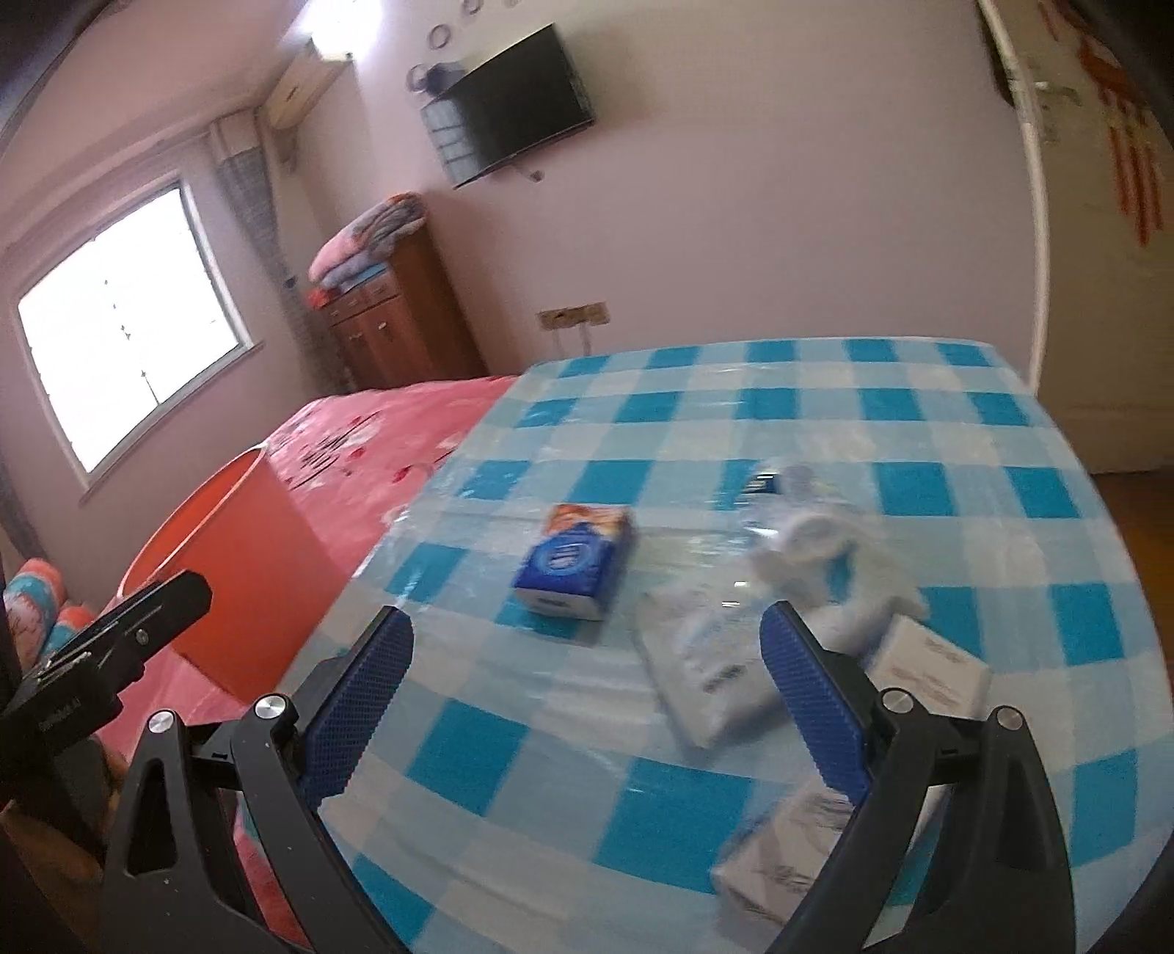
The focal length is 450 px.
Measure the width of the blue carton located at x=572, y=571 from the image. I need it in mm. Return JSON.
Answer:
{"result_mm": 54}
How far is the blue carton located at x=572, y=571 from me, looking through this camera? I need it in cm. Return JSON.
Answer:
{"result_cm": 25}
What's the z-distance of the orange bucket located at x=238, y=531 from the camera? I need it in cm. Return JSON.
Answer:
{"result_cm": 26}
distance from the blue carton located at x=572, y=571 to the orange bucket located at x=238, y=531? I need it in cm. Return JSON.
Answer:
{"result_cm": 25}
